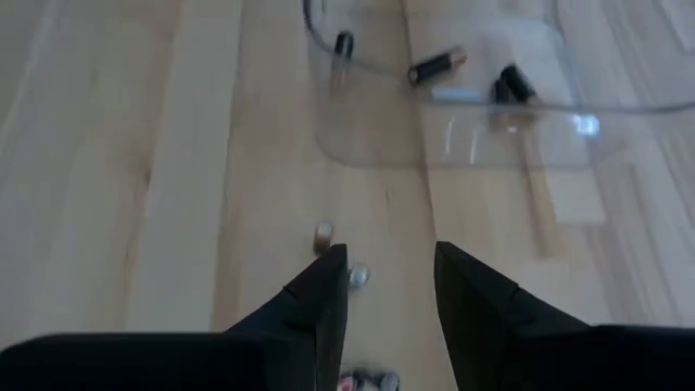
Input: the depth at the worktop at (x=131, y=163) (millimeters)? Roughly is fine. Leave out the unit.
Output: 225
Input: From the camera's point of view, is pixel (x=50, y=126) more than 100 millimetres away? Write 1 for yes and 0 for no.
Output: 1
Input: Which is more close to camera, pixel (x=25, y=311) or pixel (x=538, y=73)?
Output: pixel (x=25, y=311)
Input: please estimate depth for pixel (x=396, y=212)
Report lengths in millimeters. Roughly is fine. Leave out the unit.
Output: 238
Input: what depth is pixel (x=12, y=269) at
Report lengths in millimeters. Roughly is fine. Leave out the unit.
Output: 193
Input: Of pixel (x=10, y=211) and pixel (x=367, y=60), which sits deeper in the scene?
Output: pixel (x=367, y=60)
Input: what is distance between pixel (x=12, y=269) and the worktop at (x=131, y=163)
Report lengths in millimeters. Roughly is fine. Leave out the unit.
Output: 84
